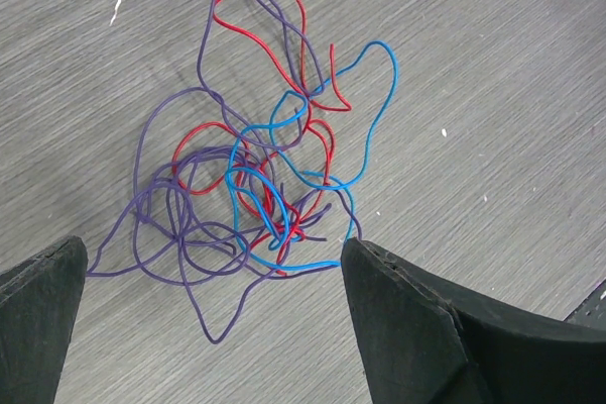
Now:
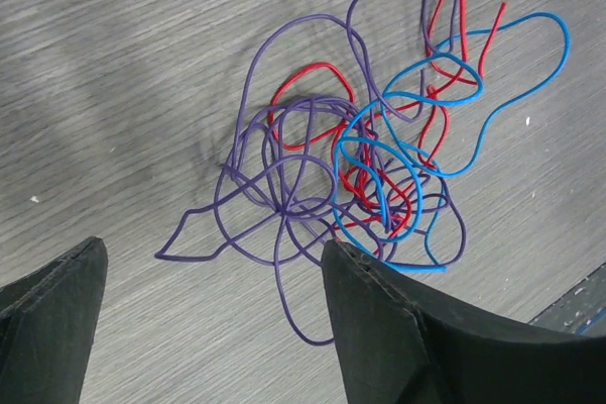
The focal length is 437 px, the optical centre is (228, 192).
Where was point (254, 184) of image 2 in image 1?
[173, 226]
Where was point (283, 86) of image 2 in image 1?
[180, 146]
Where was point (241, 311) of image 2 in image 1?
[192, 342]
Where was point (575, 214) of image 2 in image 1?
[552, 211]
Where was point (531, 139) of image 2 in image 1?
[457, 148]
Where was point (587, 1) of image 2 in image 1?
[460, 24]
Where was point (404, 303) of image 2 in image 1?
on the gripper
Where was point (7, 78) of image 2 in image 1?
out of view
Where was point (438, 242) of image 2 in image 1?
hidden
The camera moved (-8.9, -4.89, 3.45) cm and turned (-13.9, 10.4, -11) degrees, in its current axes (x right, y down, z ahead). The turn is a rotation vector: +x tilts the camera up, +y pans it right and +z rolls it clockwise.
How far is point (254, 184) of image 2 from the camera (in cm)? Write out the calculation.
Match in image 1: (173, 226)
Lens distortion: small
Without the rotation = (173, 226) rotated by (13.9, -10.4, 11) degrees = (93, 99)
Shift in x = 93 - 254 = -161 px
Pixels from centre = 93 - 228 = -135 px
Depth = (focal length * move right - pixels from centre * move ahead) / shift = (437 * (-8.9) - (-135) * 3.45) / (-161) = (-3889.3 - (-465.75)) / (-161) = -3423.55 / (-161) = 21.3 cm
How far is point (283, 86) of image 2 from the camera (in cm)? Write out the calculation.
Match in image 1: (180, 146)
Lens distortion: small
Without the rotation = (180, 146) rotated by (13.9, -10.4, 11) degrees = (113, 13)
Shift in x = 113 - 283 = -170 px
Pixels from centre = 113 - 228 = -115 px
Depth = (focal length * move right - pixels from centre * move ahead) / shift = (437 * (-8.9) - (-115) * 3.45) / (-170) = (-3889.3 - (-396.75)) / (-170) = -3492.55 / (-170) = 20.5 cm
